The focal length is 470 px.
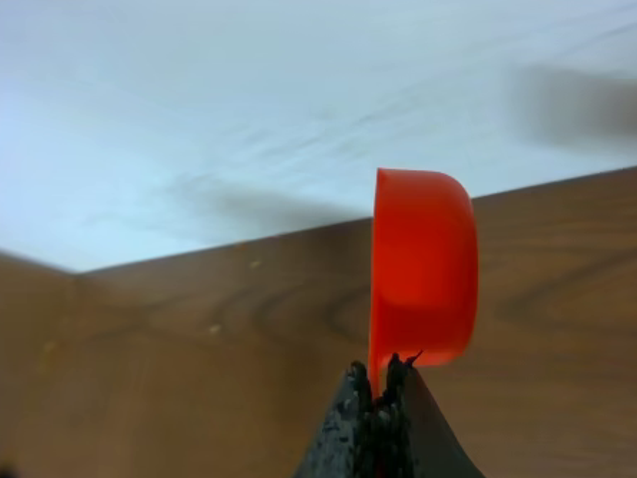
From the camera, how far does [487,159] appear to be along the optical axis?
35.5cm

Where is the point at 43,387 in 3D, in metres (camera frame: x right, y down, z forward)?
(-0.503, 0.274, 0.905)

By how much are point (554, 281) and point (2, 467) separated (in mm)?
993

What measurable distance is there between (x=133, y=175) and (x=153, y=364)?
1.008ft

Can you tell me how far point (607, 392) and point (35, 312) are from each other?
990mm

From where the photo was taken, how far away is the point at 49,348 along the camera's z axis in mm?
953

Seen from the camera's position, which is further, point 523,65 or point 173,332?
point 173,332

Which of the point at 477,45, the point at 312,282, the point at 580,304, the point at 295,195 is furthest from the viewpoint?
the point at 312,282

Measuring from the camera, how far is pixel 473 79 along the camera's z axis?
0.277 m

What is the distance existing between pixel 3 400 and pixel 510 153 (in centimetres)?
97.4

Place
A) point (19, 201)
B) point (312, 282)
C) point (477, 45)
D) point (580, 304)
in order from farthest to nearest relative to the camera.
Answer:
point (19, 201) > point (312, 282) > point (580, 304) > point (477, 45)

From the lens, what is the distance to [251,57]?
29.8 cm

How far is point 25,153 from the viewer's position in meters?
0.492

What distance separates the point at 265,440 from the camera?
48.2cm

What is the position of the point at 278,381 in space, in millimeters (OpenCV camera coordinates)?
(-41, 151, 499)

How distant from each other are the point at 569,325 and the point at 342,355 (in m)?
0.213

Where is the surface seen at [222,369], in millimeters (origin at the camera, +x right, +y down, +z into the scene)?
(-113, 157, 570)

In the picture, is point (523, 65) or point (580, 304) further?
point (580, 304)

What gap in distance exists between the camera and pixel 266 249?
1.957 feet

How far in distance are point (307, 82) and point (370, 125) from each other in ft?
0.190

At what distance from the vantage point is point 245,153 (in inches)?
16.21

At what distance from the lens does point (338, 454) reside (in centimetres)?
6.8

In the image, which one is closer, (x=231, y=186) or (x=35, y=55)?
(x=35, y=55)
